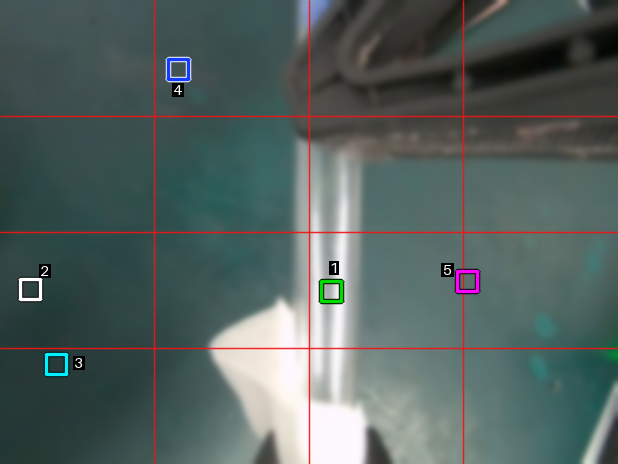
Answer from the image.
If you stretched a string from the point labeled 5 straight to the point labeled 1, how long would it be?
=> 20.3cm
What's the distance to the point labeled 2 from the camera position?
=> 18.7cm
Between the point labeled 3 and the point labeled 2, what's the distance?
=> 3.7cm
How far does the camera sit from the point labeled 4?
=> 24.2cm
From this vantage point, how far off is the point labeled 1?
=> 8.5cm
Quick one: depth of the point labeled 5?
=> 25.8cm
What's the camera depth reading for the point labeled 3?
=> 18.2cm
